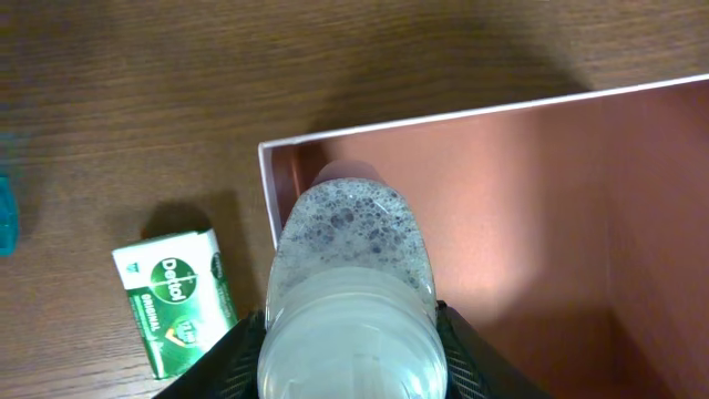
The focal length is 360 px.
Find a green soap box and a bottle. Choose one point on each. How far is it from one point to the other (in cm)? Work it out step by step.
Green soap box: pixel (177, 299), depth ≈ 21.2 cm
Bottle: pixel (351, 276), depth ≈ 8.2 cm
Gap in the image plane ≈ 11.3 cm
Depth gap = 21.2 − 8.2 = 13.0 cm
Total distance = √(gap in the image plane² + depth gap²) = √(11.3² + 13.0²) = 17.2 cm
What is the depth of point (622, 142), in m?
0.192
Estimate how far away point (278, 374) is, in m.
0.071
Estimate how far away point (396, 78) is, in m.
0.220
